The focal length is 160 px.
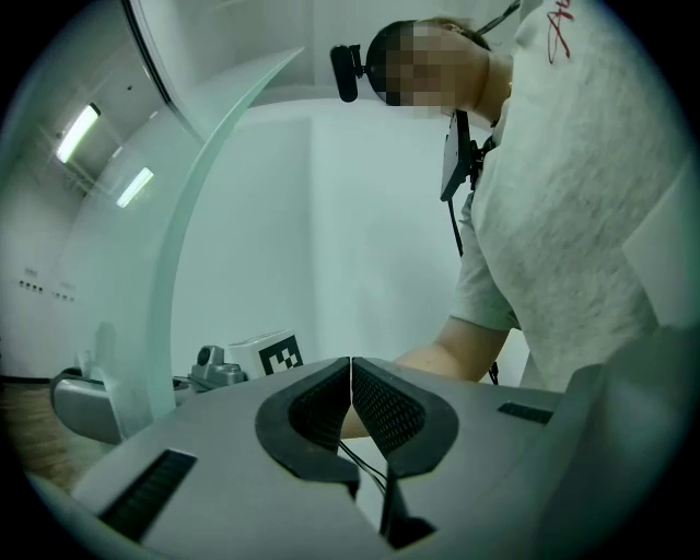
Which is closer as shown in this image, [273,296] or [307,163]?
[273,296]

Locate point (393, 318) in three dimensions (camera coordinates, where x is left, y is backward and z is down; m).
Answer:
(-0.119, -0.436, 0.110)

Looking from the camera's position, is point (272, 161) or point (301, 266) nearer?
point (301, 266)

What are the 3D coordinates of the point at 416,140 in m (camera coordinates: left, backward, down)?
(-0.351, -0.686, -0.730)

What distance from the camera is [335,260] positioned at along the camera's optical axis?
467 millimetres

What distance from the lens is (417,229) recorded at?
0.510 m

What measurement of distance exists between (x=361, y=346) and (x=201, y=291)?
493 millimetres

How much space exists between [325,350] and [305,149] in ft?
2.675

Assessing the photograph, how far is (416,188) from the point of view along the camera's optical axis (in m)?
0.559

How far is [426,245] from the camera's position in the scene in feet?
1.626

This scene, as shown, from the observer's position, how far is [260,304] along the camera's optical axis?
0.414 metres

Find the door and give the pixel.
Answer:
(168, 272)

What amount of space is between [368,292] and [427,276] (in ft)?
0.621

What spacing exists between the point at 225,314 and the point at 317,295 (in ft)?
0.878

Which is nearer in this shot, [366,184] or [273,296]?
[273,296]

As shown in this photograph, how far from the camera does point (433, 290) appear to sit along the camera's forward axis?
45.9 cm

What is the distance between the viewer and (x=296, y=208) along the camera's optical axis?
1.681 feet

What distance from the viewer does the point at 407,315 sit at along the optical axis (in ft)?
1.443
